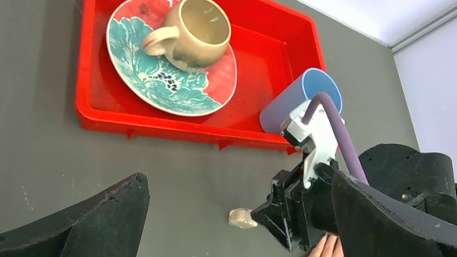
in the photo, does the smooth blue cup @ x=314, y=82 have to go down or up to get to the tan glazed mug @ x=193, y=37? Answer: Up
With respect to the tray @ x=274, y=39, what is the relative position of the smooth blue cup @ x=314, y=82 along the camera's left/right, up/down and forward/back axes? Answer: Right: 49 mm / down: 119 mm / back: 152 mm
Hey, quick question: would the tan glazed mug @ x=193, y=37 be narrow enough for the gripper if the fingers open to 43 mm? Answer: No
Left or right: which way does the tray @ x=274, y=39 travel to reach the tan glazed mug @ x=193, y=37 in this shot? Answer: Left
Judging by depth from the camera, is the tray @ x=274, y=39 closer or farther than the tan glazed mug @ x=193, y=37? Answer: Farther
